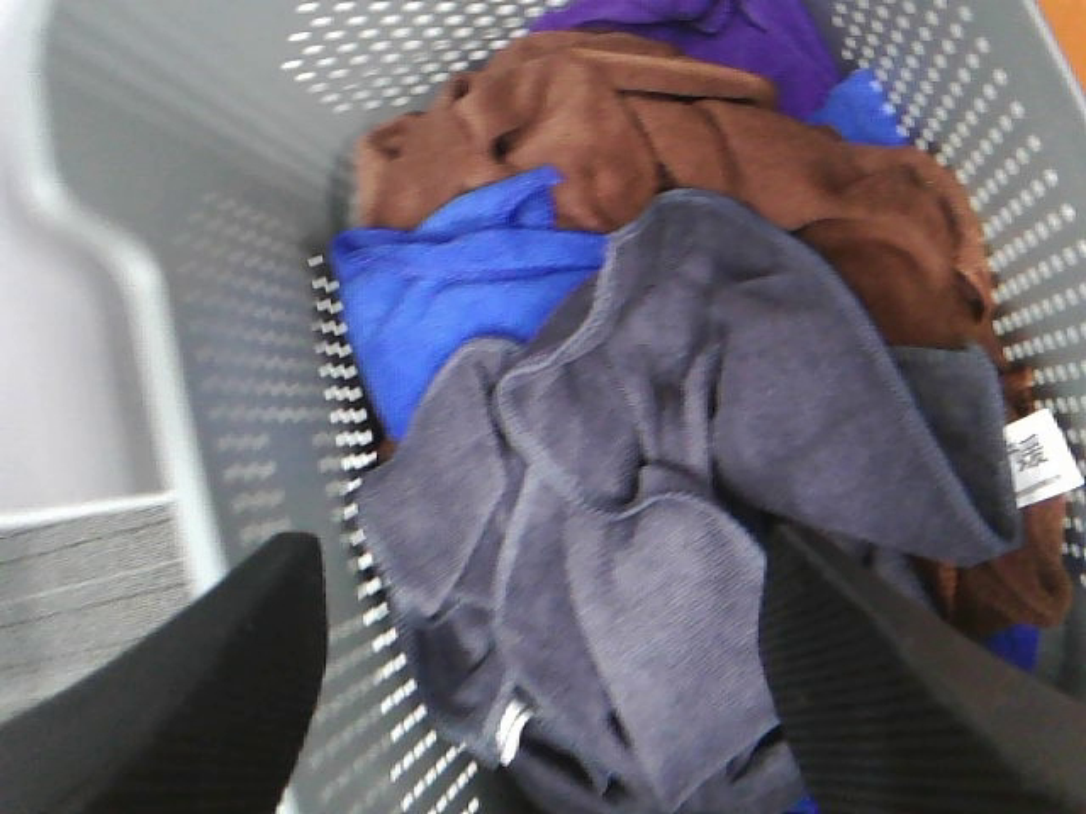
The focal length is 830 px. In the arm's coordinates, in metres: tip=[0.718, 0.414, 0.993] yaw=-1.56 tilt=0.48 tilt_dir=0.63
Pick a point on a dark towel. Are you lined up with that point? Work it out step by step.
Dark towel: pixel (681, 507)
Spot straight below the gripper: (674, 477)
Error right in the picture ≈ 0.003 m
Error up in the picture ≈ -0.009 m
Picture right, in the arm's axes = (cos(yaw), sin(yaw)) = (cos(-1.56), sin(-1.56)) = (0.011, -1.000)
Picture up, in the arm's axes = (-sin(yaw), cos(yaw)) = (1.000, 0.011)
Move = error right × picture right + error up × picture up = 0.003 × (0.011, -1.000) + (-0.009) × (1.000, 0.011) = (-0.009, -0.003) m
New position = tip + move = (0.718, 0.414) + (-0.009, -0.003) = (0.709, 0.411) m
Distance to move = √((-0.009)² + (-0.003)²) = 0.009 m
Lined up (within 0.02 m)? 0.009 < 0.02, so yes
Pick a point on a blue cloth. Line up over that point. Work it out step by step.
Blue cloth: pixel (457, 289)
Spot straight below the gripper: (674, 477)
Error right in the picture ≈ -0.089 m
Error up in the picture ≈ 0.069 m
Picture right, in the arm's axes = (cos(yaw), sin(yaw)) = (cos(-1.56), sin(-1.56)) = (0.011, -1.000)
Picture up, in the arm's axes = (-sin(yaw), cos(yaw)) = (1.000, 0.011)
Move = error right × picture right + error up × picture up = -0.089 × (0.011, -1.000) + 0.069 × (1.000, 0.011) = (0.068, 0.090) m
New position = tip + move = (0.718, 0.414) + (0.068, 0.090) = (0.786, 0.504) m
Distance to move = √(0.068² + 0.090²) = 0.113 m
Already lined up (within 0.02 m)? 0.113 ≥ 0.02, so no
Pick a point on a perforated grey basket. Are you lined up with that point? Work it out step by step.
Perforated grey basket: pixel (221, 256)
Spot straight below the gripper: (674, 477)
Error right in the picture ≈ -0.163 m
Error up in the picture ≈ 0.076 m
Picture right, in the arm's axes = (cos(yaw), sin(yaw)) = (cos(-1.56), sin(-1.56)) = (0.011, -1.000)
Picture up, in the arm's axes = (-sin(yaw), cos(yaw)) = (1.000, 0.011)
Move = error right × picture right + error up × picture up = -0.163 × (0.011, -1.000) + 0.076 × (1.000, 0.011) = (0.074, 0.164) m
New position = tip + move = (0.718, 0.414) + (0.074, 0.164) = (0.792, 0.578) m
Distance to move = √(0.074² + 0.164²) = 0.180 m
Lined up (within 0.02 m)? 0.180 ≥ 0.02, so no
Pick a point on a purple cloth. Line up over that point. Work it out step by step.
Purple cloth: pixel (713, 33)
Spot straight below the gripper: (674, 477)
Error right in the picture ≈ 0.005 m
Error up in the picture ≈ 0.185 m
Picture right, in the arm's axes = (cos(yaw), sin(yaw)) = (cos(-1.56), sin(-1.56)) = (0.011, -1.000)
Picture up, in the arm's axes = (-sin(yaw), cos(yaw)) = (1.000, 0.011)
Move = error right × picture right + error up × picture up = 0.005 × (0.011, -1.000) + 0.185 × (1.000, 0.011) = (0.185, -0.003) m
New position = tip + move = (0.718, 0.414) + (0.185, -0.003) = (0.903, 0.411) m
Distance to move = √(0.185² + (-0.003)²) = 0.185 m
Already lined up (within 0.02 m)? 0.185 ≥ 0.02, so no
